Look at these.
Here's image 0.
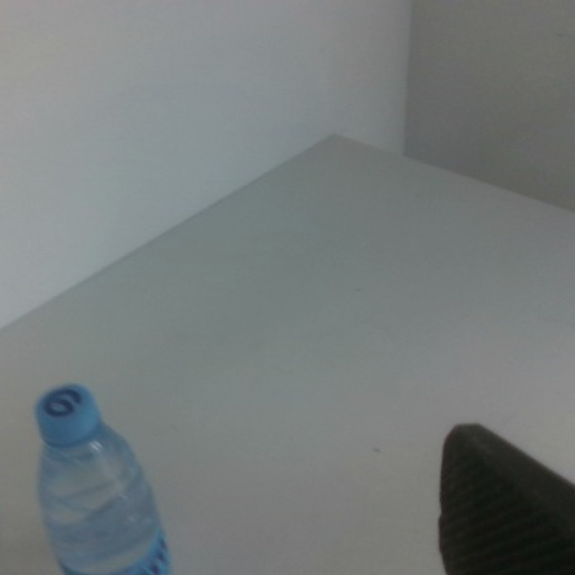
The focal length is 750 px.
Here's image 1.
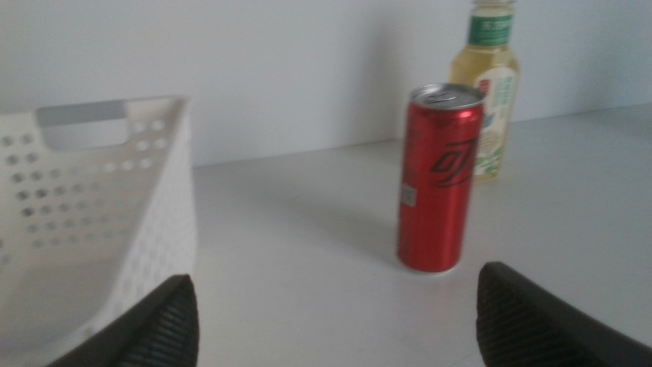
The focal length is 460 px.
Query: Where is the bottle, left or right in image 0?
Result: left
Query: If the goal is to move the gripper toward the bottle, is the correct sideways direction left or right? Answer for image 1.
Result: right
